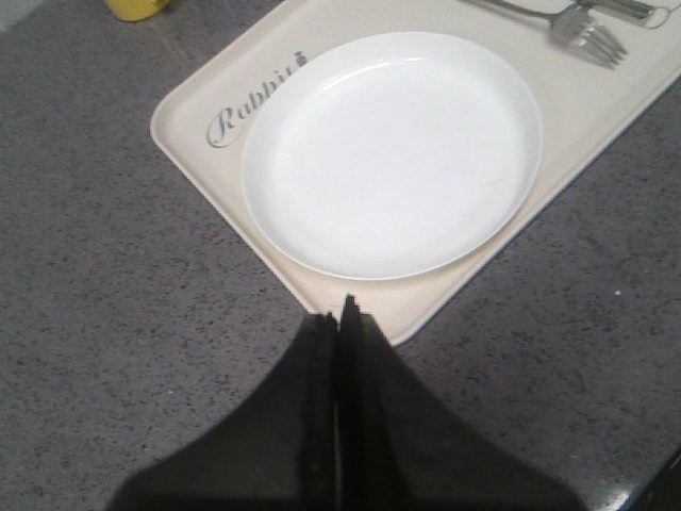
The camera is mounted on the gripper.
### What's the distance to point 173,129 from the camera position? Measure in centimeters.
40.1 cm.

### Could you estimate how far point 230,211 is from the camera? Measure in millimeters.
347 mm.

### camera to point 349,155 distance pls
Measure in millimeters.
344 mm.

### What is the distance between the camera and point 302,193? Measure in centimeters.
34.1 cm.

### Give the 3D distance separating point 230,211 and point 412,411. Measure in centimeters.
28.5 cm.

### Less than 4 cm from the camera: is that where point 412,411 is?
No.

